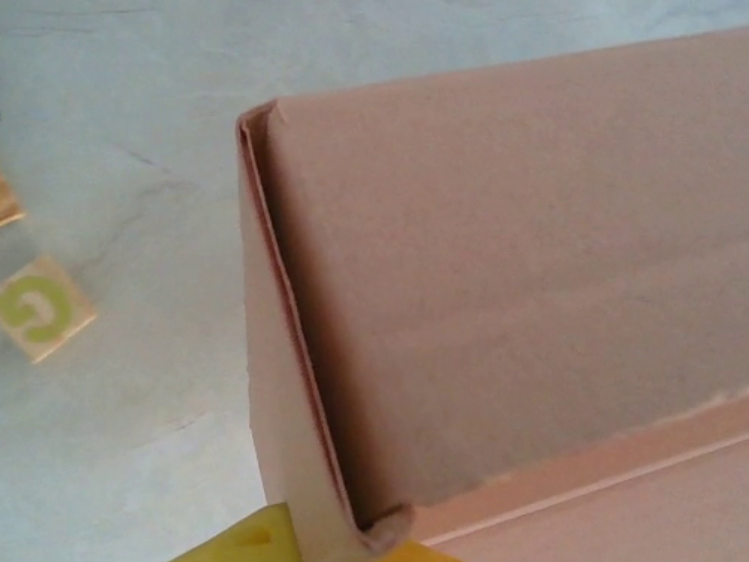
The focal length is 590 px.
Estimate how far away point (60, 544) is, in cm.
23.8
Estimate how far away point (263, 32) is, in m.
0.262
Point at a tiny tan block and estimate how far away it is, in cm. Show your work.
Location: (36, 306)
Edges: (13, 275), (67, 340)
Span in the image = sqrt((67 - 13)^2 + (340 - 275)^2) = 85 px
Physical span: about 3.0 cm
Depth = focal length * physical span / span in the image = 590 * 3.0 / 85 = 20.8 cm
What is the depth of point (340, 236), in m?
0.073
